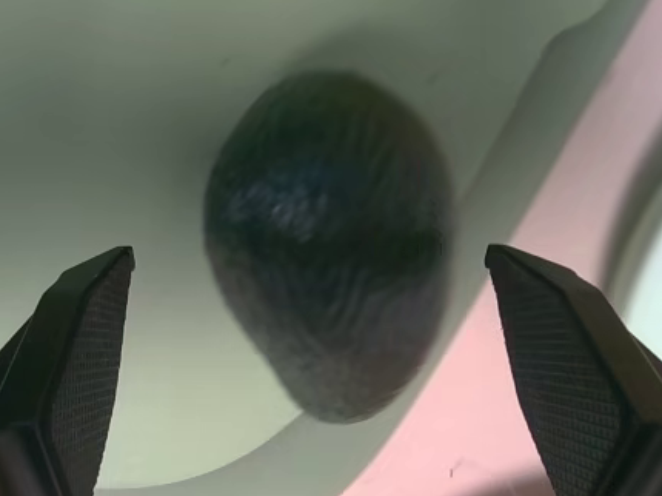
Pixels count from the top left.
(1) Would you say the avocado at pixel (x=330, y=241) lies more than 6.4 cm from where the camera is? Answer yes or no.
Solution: Yes.
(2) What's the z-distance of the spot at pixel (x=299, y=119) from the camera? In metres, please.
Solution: About 0.132 m.
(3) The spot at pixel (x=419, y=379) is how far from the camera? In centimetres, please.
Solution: Around 18.4 cm.
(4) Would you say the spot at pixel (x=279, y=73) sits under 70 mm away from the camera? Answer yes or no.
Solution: No.
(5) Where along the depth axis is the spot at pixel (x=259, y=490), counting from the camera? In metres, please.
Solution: The camera is 0.183 m from the spot at pixel (x=259, y=490).
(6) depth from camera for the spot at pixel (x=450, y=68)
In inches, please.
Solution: That's 6.2 in.
